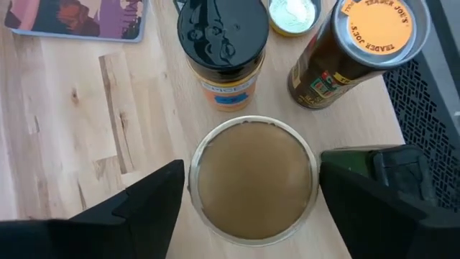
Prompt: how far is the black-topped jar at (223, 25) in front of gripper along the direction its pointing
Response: About 2.5 cm.

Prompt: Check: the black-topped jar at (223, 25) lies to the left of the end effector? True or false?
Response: true

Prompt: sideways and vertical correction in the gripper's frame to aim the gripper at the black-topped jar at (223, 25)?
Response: 1.5 cm left; 6.4 cm up.

